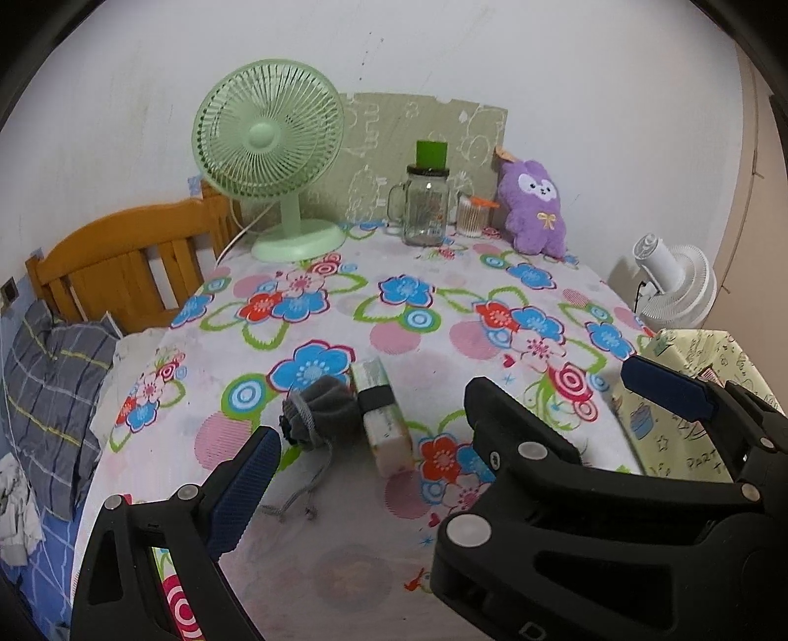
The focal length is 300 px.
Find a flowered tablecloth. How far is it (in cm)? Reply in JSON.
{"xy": [419, 306], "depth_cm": 36.6}
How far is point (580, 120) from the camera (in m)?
0.46
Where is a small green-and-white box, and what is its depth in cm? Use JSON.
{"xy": [384, 419], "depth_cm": 18.0}
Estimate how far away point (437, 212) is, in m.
0.47
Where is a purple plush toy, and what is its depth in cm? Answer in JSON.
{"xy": [535, 207], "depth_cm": 49.1}
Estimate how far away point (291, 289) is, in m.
0.39
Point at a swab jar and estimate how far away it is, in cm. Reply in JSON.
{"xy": [471, 215], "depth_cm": 53.8}
